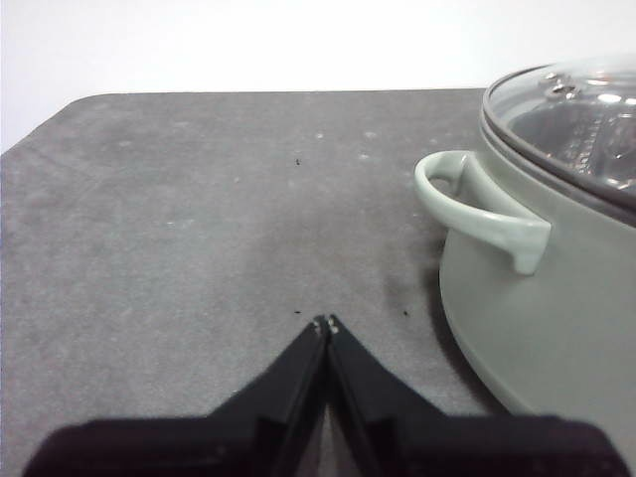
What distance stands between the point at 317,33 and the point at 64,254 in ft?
1.690

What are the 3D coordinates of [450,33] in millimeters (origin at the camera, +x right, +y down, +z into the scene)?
(197, -324, 713)

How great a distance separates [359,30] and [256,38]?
159 mm

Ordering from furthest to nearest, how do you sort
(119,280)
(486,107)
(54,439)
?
(119,280) > (486,107) > (54,439)

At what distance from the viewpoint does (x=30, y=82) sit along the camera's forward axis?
71.9 centimetres

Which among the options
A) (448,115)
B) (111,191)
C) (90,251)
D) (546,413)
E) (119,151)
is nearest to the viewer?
(546,413)

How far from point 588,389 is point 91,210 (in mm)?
408

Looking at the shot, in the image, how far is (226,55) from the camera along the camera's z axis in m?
0.713

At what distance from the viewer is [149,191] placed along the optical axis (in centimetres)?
45.1

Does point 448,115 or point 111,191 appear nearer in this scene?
point 111,191

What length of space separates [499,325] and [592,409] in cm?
5.3

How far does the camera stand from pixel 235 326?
0.298m

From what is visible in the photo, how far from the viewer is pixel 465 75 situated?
0.751 m

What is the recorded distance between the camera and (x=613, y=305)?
0.557 feet

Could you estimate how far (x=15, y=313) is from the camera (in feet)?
1.002

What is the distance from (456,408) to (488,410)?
0.017 metres

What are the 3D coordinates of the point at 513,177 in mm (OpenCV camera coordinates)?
(84, -28, 202)

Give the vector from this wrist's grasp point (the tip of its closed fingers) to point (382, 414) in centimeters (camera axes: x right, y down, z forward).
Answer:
(1.0, 0.3, -5.5)

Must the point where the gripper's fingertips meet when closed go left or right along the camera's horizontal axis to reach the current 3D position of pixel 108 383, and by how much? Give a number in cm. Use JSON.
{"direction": "left", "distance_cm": 12.4}

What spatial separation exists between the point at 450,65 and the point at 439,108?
0.421ft

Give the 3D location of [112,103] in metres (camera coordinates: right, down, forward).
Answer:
(-0.323, -0.206, 0.690)

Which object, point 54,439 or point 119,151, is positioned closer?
point 54,439

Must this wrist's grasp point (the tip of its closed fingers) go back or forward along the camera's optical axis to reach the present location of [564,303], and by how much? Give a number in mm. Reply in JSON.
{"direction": "forward", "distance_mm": 56}

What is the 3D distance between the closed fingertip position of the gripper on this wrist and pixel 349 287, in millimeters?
199

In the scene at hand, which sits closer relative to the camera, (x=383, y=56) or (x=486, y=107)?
(x=486, y=107)

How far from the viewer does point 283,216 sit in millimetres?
413

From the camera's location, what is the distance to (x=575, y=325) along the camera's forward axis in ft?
0.609
